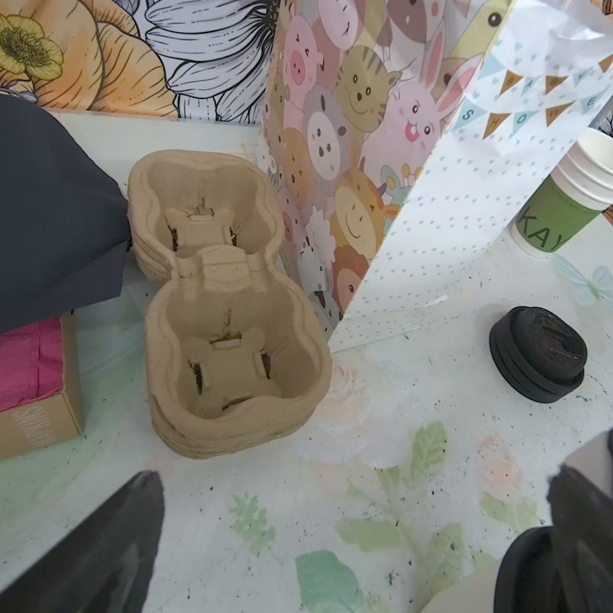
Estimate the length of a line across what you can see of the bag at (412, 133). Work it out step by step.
Actual size ≈ 22.3 cm
Endpoints: (277, 24), (513, 215)
Apparent size = √((513 − 277)² + (215 − 24)²) = 304 px
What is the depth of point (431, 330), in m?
0.402
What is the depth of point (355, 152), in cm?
25.4
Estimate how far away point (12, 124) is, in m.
0.291
